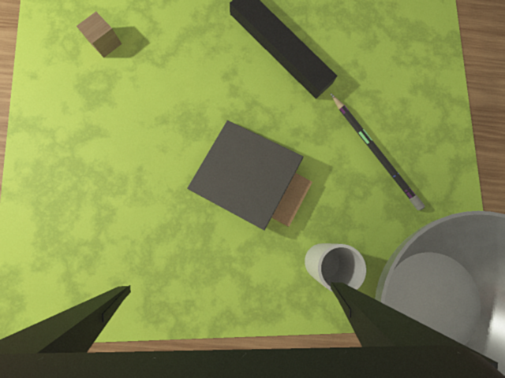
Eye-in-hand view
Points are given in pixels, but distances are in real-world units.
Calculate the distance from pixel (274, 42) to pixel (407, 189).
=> Approximately 18.2 cm.
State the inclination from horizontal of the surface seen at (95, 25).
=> Approximately 0 degrees.
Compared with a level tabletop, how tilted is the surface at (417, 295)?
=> Approximately 0 degrees.
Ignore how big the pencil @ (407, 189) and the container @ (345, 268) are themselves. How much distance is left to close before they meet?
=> Approximately 8.2 cm.
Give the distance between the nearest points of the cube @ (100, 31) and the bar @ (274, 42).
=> Approximately 10.9 cm.
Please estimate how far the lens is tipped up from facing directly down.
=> Approximately 9 degrees.
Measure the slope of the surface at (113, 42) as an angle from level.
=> Approximately 90 degrees.
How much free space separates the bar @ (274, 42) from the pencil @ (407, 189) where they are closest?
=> Approximately 0.6 cm.
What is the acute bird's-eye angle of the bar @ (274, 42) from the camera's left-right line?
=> Approximately 46 degrees.
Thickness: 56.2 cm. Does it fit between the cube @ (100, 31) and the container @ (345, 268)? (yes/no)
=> No.
